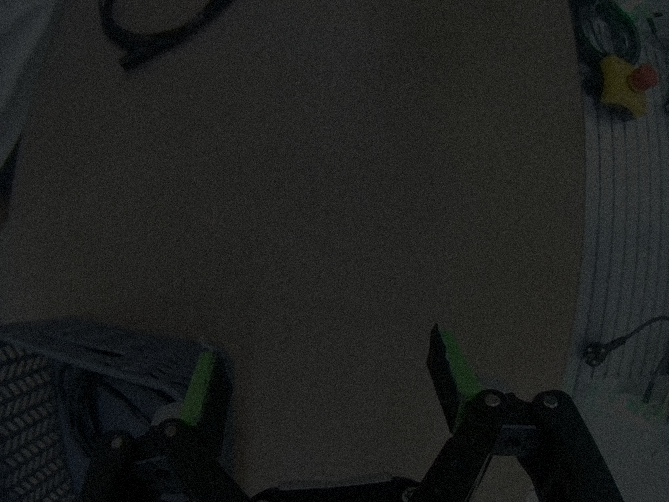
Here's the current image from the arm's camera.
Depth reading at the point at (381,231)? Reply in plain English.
The camera is 0.310 meters from the point at (381,231).
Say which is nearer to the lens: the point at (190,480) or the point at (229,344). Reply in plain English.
The point at (190,480) is nearer the lens.
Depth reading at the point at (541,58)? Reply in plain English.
The camera is 0.308 meters from the point at (541,58).
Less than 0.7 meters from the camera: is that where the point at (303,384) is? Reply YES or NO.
YES
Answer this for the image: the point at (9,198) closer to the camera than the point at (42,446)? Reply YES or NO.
NO
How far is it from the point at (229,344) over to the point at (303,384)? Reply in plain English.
About 0.072 meters apart.
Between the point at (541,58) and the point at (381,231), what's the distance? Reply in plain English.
It comes to 0.250 meters.
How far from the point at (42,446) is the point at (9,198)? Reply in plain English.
approx 0.274 meters
